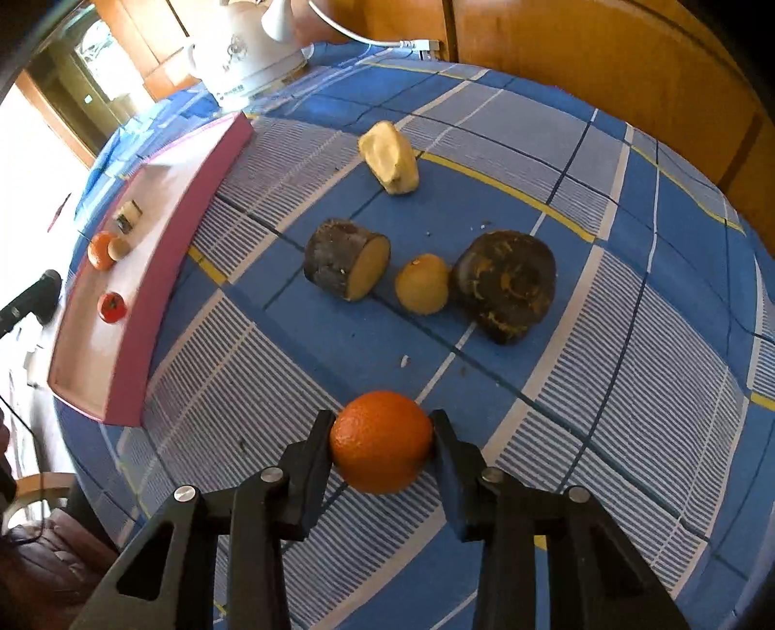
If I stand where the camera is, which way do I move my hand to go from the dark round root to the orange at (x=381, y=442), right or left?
left
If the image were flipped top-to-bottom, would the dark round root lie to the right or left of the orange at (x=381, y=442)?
right
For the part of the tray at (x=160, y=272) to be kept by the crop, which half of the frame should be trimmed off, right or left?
right
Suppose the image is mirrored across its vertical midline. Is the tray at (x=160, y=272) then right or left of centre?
right
